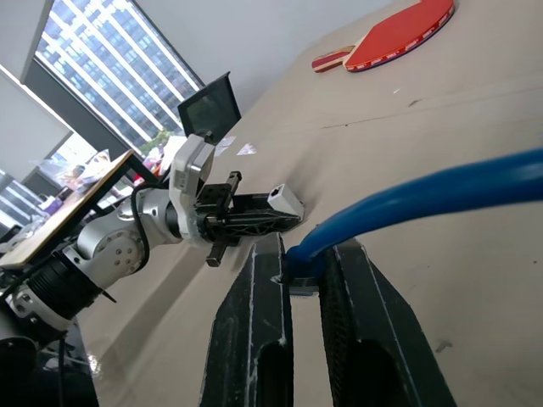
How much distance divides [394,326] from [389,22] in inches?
22.50

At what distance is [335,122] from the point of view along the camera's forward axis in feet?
1.331

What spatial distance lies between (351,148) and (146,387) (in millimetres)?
287

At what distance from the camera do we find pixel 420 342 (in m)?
0.059

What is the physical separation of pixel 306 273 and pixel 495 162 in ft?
0.152

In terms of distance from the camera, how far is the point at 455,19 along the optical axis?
39.0 centimetres

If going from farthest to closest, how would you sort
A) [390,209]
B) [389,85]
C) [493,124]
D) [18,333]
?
[389,85] → [18,333] → [493,124] → [390,209]

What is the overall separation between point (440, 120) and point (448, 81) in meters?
0.060

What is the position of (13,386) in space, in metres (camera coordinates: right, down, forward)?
(-0.225, 0.163, 0.295)

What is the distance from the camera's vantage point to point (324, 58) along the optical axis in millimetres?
612

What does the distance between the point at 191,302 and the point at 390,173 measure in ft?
0.725

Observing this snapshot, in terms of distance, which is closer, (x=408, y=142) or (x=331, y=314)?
(x=331, y=314)

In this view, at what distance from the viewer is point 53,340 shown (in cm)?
31.9

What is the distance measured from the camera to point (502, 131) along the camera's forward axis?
0.707 feet

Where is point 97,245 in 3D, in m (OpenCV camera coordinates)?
(-0.159, 0.040, 0.311)

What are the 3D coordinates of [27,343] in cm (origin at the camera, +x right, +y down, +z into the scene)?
(-21.3, 12.5, 29.4)

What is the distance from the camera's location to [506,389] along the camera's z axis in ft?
0.414

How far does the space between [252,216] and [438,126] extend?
0.175m

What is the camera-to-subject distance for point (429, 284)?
17.5cm

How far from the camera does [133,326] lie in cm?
37.2

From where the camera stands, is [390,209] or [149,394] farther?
[149,394]

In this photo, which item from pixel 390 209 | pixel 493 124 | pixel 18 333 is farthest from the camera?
pixel 18 333

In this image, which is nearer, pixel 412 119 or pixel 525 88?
pixel 525 88
